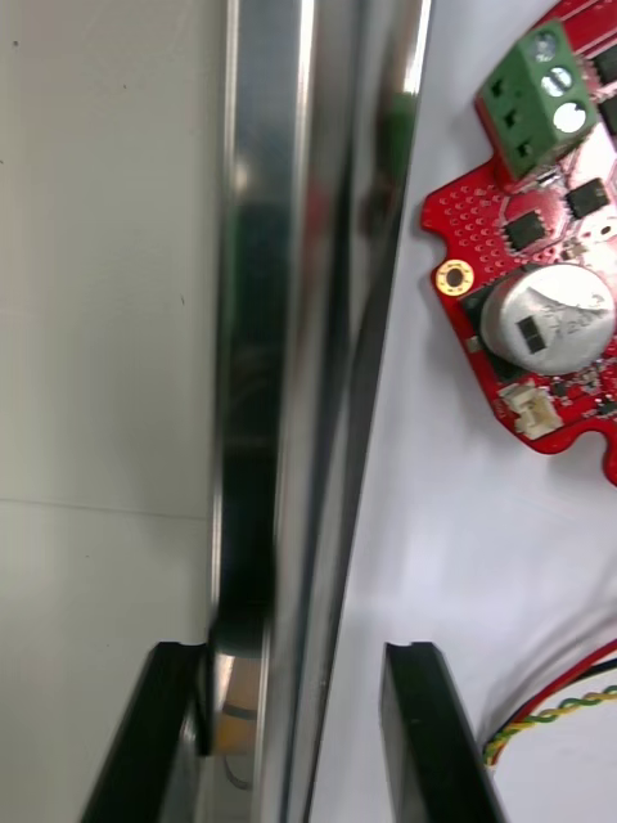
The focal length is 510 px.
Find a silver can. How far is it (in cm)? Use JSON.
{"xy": [553, 320], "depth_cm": 7.1}
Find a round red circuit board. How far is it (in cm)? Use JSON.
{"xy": [481, 214], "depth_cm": 8.4}
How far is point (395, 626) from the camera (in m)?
0.118
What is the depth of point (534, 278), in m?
0.070
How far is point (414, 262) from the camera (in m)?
0.091
